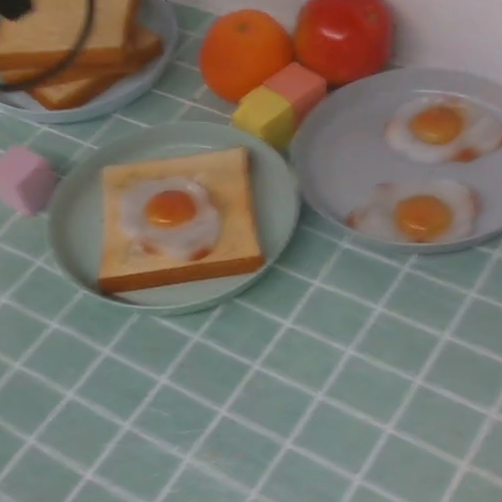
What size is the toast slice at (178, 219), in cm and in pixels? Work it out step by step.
Physical size ≈ 10.9 cm
Edges: (104, 231), (253, 209)
Size in the image = √((253 − 104)² + (231 − 209)²) = 151 px
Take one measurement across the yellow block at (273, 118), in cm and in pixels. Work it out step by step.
Physical size ≈ 4.7 cm
Edges: (241, 101), (295, 130)
Size in the image = √((295 − 241)² + (130 − 101)²) = 61 px
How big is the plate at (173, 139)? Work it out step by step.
Physical size ≈ 18.4 cm
Edges: (53, 251), (297, 187)
Size in the image = √((297 − 53)² + (251 − 187)²) = 252 px
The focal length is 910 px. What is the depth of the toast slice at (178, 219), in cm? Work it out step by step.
Distance = focal length × physical size / size in the image = 910 × 10.9 / 151 = 65.7 cm
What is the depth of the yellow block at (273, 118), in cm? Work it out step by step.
Distance = focal length × physical size / size in the image = 910 × 4.7 / 61 = 70.1 cm
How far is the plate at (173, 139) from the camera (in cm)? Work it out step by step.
Distance = focal length × physical size / size in the image = 910 × 18.4 / 252 = 66.4 cm
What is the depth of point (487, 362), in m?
0.570
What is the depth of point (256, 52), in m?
0.709
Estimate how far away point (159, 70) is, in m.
0.765
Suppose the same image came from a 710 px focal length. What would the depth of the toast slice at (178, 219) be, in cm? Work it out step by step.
Distance = focal length × physical size / size in the image = 710 × 10.9 / 151 = 51.3 cm
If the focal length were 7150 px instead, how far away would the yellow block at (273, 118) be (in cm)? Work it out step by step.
Distance = focal length × physical size / size in the image = 7150 × 4.7 / 61 = 550.9 cm
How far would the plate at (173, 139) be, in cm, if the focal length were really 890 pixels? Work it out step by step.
Distance = focal length × physical size / size in the image = 890 × 18.4 / 252 = 65.0 cm
